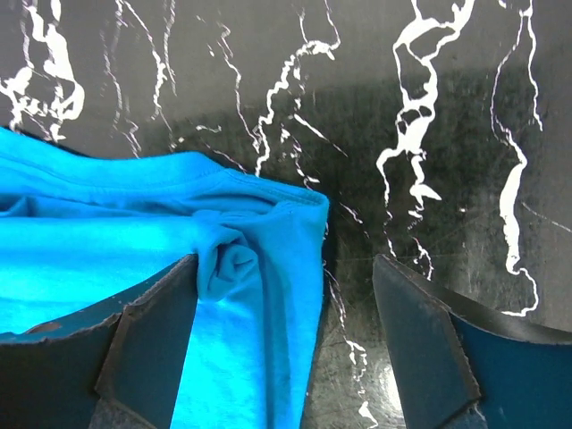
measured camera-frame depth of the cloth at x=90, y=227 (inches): 6.2
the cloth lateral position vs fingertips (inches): 3.5 to the left
